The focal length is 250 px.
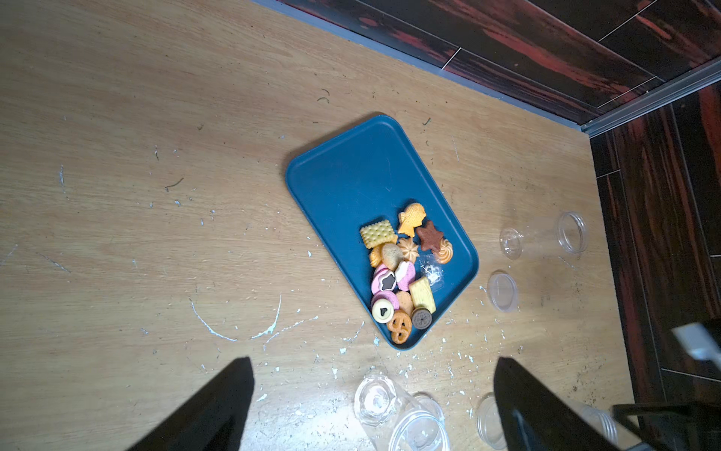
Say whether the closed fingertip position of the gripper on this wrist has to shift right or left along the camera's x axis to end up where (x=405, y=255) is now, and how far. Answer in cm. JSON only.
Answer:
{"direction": "right", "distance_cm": 5.7}

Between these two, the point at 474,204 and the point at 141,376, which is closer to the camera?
the point at 141,376

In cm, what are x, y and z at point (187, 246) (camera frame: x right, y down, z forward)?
(-21.2, 1.9, 29.5)

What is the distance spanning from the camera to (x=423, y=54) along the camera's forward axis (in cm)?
50.2

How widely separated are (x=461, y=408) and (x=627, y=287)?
0.558 metres

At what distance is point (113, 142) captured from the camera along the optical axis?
11.22 inches

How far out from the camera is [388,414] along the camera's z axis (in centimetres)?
35.2

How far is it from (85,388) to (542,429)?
378mm

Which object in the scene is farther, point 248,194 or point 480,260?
point 480,260

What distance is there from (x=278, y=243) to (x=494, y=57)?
0.536 m

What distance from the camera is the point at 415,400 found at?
0.371m

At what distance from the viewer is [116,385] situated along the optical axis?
25.2 cm

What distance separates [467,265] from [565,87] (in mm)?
487

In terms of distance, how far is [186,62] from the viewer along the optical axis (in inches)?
13.00

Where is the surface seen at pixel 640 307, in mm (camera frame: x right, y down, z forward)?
(646, 177, 601)

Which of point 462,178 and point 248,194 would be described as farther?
point 462,178

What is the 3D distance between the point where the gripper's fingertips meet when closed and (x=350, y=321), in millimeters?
271

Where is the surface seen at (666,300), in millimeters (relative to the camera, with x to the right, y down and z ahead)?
(663, 150, 562)

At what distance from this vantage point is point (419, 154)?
1.497 ft

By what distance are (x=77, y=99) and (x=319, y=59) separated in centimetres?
30.2

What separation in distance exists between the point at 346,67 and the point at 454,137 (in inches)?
9.23

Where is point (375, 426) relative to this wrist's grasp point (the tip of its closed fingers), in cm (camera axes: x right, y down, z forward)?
(0.8, 20.0, 24.7)

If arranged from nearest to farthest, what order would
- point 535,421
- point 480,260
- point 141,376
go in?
point 535,421 < point 141,376 < point 480,260

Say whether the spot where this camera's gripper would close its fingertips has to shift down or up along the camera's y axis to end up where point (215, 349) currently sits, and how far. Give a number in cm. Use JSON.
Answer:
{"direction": "down", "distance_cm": 7.9}

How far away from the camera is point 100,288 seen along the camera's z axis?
10.21 inches

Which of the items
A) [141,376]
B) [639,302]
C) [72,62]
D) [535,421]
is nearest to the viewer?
[535,421]

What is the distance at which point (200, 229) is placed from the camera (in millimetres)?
303
